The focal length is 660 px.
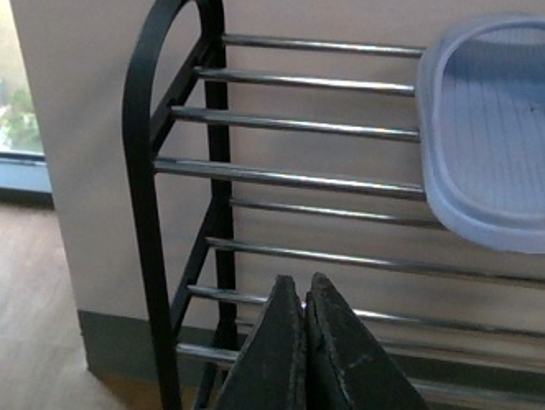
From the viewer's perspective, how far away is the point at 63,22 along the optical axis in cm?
54.9

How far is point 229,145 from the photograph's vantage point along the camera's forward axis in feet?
1.813

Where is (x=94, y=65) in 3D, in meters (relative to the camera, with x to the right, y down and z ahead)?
(-0.159, -0.125, 0.571)

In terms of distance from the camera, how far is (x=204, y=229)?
21.62 inches

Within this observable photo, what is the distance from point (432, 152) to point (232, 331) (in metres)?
0.409

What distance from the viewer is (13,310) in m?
0.963

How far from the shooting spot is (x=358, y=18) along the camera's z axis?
50.4cm

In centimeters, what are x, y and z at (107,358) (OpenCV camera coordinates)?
(-21.2, 19.6, 85.4)

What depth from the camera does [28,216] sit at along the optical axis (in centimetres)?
113.7

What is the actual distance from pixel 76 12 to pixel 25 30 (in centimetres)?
5.7

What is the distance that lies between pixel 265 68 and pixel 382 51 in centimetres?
10.8

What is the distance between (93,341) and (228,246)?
37.1 cm

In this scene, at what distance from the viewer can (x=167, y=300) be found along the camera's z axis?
0.439 m

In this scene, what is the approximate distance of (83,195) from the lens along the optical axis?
67.4 cm

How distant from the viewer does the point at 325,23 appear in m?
0.510

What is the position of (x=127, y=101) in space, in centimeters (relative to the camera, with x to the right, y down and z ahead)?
(-7.8, -5.6, 34.9)
